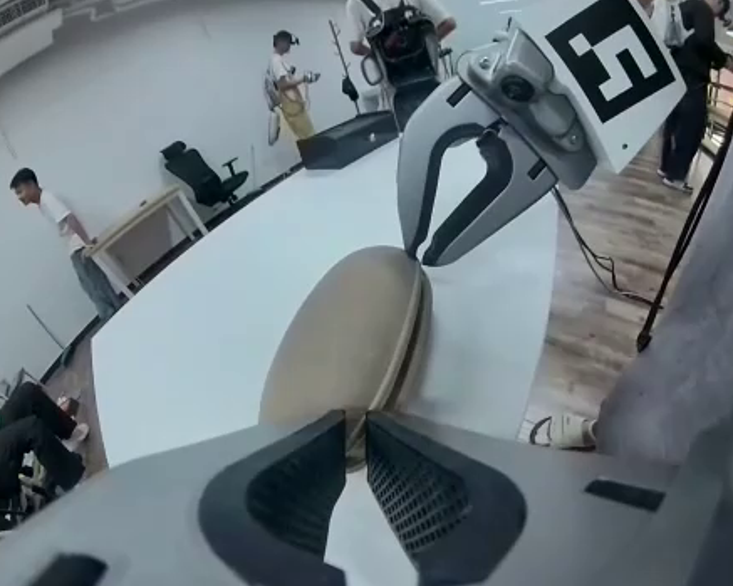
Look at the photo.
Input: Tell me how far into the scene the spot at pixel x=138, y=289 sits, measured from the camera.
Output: The depth of the spot at pixel x=138, y=289 is 2.35 m.
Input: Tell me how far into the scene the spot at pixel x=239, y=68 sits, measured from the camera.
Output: The depth of the spot at pixel x=239, y=68 is 2.40 m.
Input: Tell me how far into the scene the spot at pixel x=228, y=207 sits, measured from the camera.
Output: The depth of the spot at pixel x=228, y=207 is 2.96 m.
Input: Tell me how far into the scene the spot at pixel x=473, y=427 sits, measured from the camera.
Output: The depth of the spot at pixel x=473, y=427 is 0.14 m.
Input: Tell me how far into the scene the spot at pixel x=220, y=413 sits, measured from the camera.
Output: The depth of the spot at pixel x=220, y=413 is 0.19 m.
